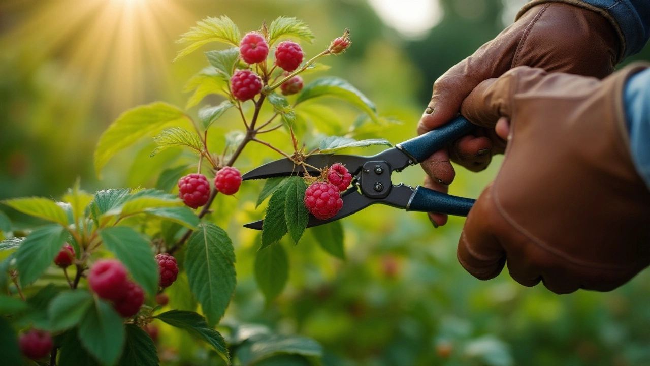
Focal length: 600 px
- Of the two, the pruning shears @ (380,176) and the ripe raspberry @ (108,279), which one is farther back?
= pruning shears
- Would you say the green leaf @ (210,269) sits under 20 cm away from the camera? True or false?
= false
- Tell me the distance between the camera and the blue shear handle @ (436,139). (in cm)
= 37.9
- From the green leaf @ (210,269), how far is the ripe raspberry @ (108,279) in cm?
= 6.1
